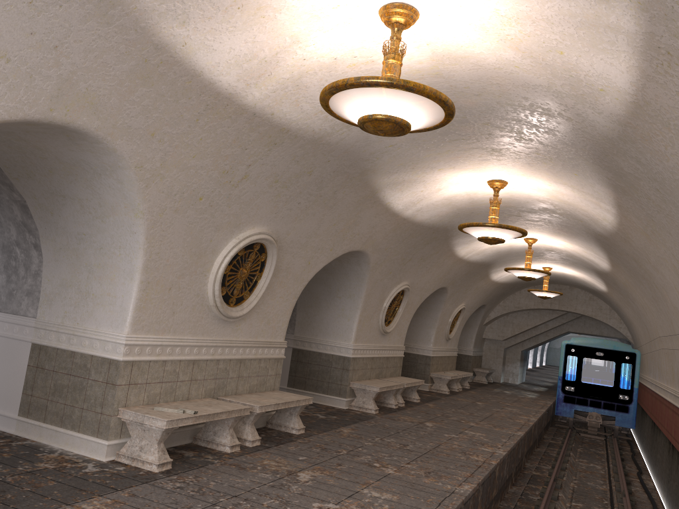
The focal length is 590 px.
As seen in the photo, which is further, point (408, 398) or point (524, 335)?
point (524, 335)

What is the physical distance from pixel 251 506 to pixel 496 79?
429 cm

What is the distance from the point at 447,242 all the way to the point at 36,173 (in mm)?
8397

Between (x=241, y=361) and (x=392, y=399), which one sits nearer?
(x=241, y=361)

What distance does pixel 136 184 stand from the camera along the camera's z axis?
210 inches

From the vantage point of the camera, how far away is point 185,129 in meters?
5.26

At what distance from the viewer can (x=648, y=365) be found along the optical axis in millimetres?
15807

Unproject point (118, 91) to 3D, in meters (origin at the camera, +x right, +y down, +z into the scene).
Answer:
(-1.70, -1.25, 4.51)

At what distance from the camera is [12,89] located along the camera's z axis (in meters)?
3.96

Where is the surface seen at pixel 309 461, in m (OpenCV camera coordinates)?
(-0.35, 2.39, 6.79)

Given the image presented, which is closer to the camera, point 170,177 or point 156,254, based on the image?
point 170,177

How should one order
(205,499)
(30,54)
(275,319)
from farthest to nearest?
(275,319), (205,499), (30,54)

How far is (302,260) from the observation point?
8.54 meters

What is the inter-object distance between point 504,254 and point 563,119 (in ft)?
32.2

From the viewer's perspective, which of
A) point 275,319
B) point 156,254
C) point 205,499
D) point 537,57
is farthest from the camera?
point 275,319

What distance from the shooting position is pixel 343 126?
6389 millimetres

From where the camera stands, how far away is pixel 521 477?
12.0 metres

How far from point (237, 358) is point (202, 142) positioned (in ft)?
10.6

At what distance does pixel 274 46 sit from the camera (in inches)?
189

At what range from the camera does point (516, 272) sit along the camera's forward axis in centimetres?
1293

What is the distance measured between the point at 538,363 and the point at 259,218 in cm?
4602

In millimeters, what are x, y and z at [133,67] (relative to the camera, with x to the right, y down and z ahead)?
(-1544, -1400, 4411)

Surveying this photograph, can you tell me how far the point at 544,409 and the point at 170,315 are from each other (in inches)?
495
